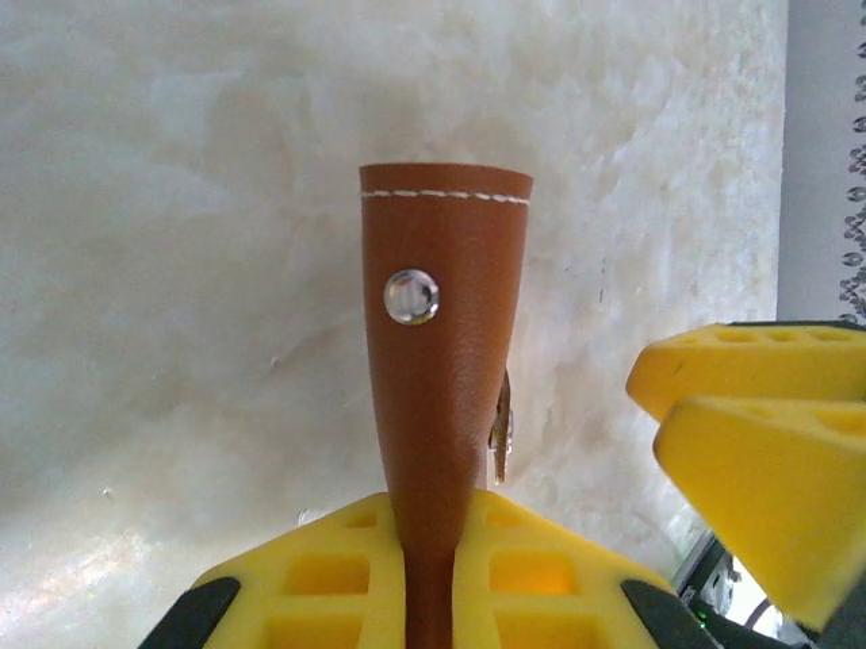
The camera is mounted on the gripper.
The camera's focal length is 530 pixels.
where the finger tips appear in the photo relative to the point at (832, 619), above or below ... Above
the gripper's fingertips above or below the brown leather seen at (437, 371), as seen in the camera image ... Below
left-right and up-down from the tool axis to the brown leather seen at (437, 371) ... Right by 0.1 cm / up by 3.9 cm
